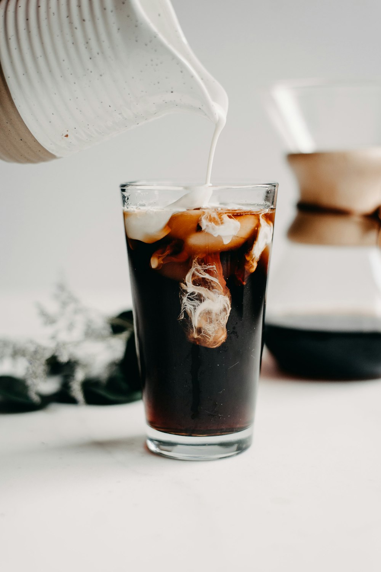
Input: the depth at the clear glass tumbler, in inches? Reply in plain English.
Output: The depth is 20.4 inches.
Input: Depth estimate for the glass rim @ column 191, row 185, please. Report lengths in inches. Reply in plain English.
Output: I'd say 21.6 inches.
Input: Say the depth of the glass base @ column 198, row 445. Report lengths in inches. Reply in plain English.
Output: About 21.0 inches.
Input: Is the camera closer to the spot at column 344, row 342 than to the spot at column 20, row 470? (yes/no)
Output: no
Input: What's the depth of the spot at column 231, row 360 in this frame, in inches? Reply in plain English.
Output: Roughly 20.9 inches from the viewpoint.
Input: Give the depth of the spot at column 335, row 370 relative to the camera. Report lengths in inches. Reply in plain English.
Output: Maybe 26.7 inches.
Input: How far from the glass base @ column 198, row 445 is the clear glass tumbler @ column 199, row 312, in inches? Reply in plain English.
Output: It's about 3.0 inches.
